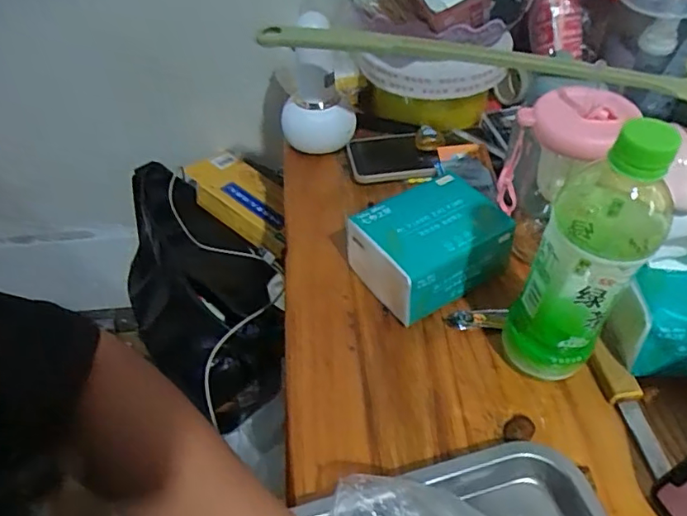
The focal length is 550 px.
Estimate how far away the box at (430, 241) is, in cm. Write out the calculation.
Edges: (362, 282), (498, 206)
Actual size ~ 14.1 cm
Size in the image = sqrt((498 - 362)**2 + (282 - 206)**2) = 156 px
Distance = focal length * actual size / size in the image = 550 * 14.1 / 156 = 49.7 cm
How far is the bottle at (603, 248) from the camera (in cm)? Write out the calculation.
Edges: (671, 124), (513, 366)
Actual size ~ 19.6 cm
Size in the image = sqrt((671 - 513)**2 + (366 - 124)**2) = 289 px
Distance = focal length * actual size / size in the image = 550 * 19.6 / 289 = 37.3 cm
